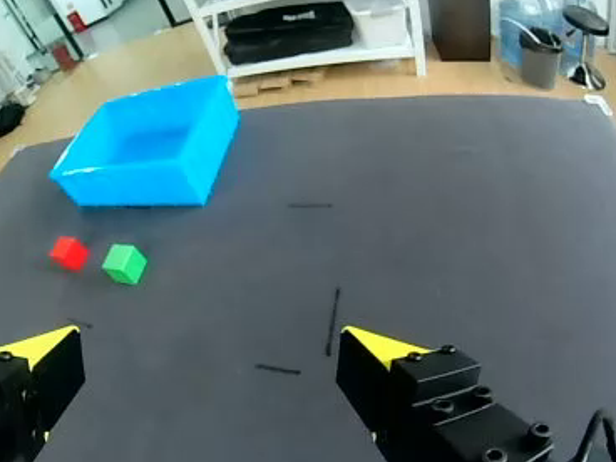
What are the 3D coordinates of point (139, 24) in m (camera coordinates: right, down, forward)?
(-1.736, -2.302, 3.097)

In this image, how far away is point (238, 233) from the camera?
0.352 metres

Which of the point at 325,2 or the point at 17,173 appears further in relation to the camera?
the point at 325,2

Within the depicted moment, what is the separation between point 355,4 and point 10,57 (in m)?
4.259

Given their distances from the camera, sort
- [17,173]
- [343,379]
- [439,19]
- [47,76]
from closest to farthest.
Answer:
[343,379] → [17,173] → [439,19] → [47,76]

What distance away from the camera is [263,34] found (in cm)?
171.0

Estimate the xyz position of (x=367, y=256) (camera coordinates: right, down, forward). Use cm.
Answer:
(5.2, 2.3, 30.8)

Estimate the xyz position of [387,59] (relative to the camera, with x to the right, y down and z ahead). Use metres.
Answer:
(0.501, -0.956, 1.837)

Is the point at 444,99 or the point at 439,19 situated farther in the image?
the point at 439,19

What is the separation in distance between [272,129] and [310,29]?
4.969 ft

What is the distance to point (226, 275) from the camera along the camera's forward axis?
12.69 inches

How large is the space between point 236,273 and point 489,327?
22.8 centimetres

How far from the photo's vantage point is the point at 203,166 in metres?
0.373

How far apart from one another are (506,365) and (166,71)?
9.114 ft

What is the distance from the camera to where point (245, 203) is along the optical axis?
37.5 cm

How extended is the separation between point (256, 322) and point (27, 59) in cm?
499.5

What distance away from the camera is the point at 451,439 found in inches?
2.29

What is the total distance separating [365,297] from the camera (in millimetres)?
286

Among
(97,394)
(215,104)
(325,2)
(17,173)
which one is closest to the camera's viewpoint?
(97,394)

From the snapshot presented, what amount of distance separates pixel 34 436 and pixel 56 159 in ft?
2.188

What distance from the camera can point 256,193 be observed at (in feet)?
1.247

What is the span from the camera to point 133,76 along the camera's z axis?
2496 millimetres

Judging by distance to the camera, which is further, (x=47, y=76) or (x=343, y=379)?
(x=47, y=76)
